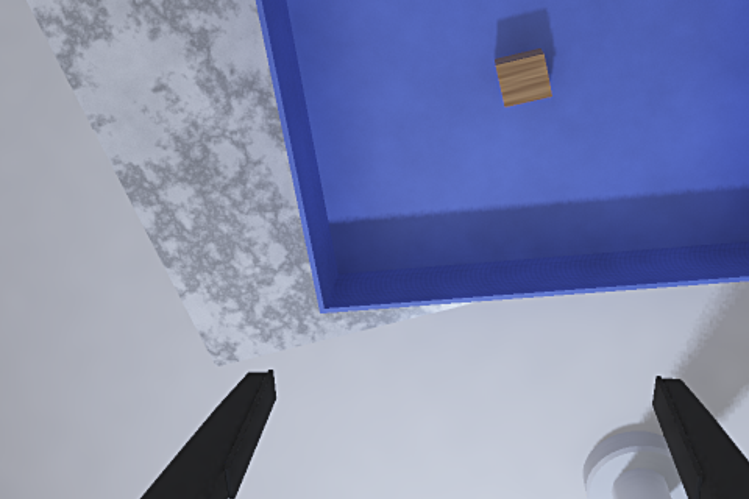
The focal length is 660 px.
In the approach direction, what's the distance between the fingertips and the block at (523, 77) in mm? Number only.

283

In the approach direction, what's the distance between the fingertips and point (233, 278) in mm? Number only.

310

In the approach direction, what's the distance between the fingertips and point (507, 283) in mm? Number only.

271

